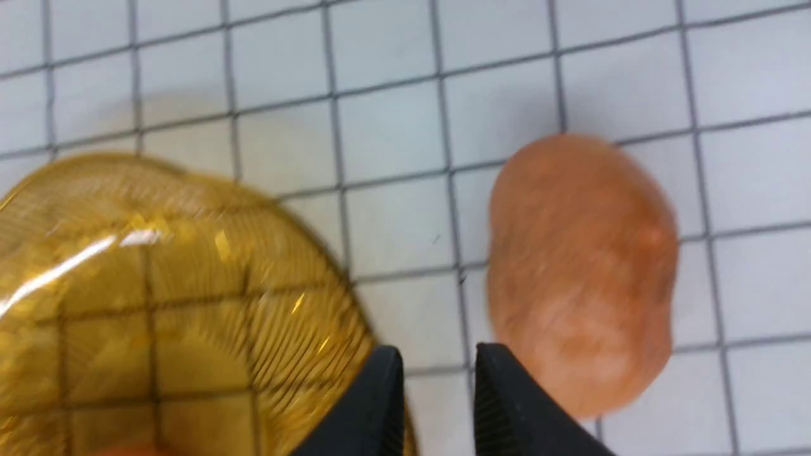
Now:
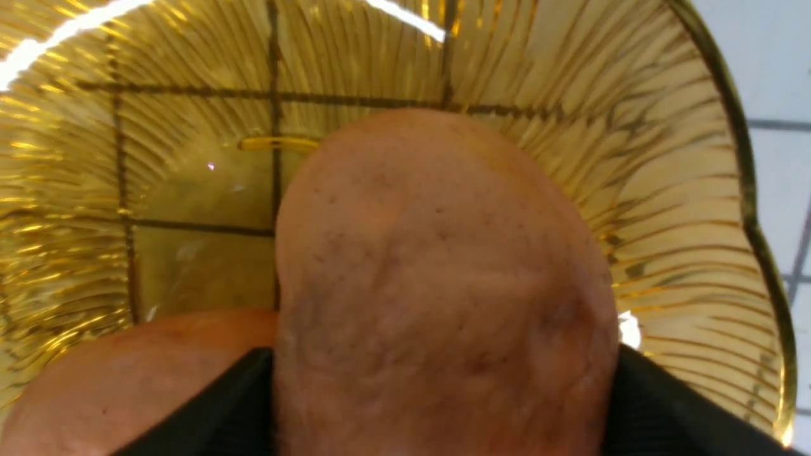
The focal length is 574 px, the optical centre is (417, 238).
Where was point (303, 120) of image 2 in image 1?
[167, 316]
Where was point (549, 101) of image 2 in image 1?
[299, 281]
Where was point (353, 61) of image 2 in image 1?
[189, 277]
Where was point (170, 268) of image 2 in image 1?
[94, 427]
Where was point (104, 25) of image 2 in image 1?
[56, 280]
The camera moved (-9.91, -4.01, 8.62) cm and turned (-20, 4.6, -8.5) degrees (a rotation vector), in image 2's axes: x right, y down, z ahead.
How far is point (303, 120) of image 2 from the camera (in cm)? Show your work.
Same point in image 1: (167, 316)
Lens distortion: small
With the camera's turn undone = (167, 316) rotated by (20, -4.6, 8.5) degrees = (108, 68)
Shift in x = 108 - 303 = -195 px
Pixels from centre = 108 - 417 = -309 px
Depth = (focal length · move right - pixels from centre · move ahead) / shift = (574 · (-9.91) - (-309) · 8.62) / (-195) = (-5688.34 - (-2663.58)) / (-195) = -3024.76 / (-195) = 15.5 cm
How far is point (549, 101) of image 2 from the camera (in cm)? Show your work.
Same point in image 1: (299, 281)
Lens distortion: small
With the camera's turn undone = (299, 281) rotated by (20, -4.6, 8.5) degrees = (254, 53)
Shift in x = 254 - 549 = -295 px
Pixels from centre = 254 - 417 = -163 px
Depth = (focal length · move right - pixels from centre · move ahead) / shift = (574 · (-9.91) - (-163) · 8.62) / (-295) = (-5688.34 - (-1405.06)) / (-295) = -4283.28 / (-295) = 14.5 cm
